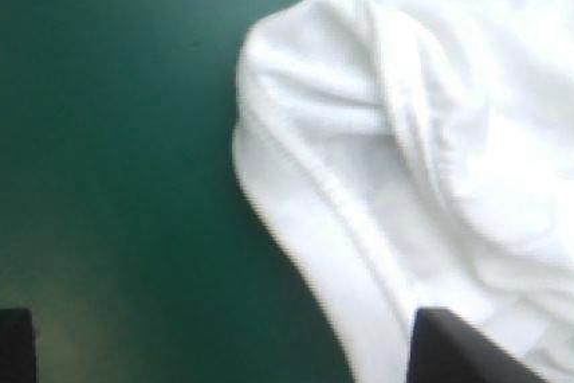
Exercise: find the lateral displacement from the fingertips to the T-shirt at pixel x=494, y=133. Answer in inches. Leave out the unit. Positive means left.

-3.1

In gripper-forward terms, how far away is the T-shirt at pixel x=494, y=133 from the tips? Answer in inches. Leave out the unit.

3.3

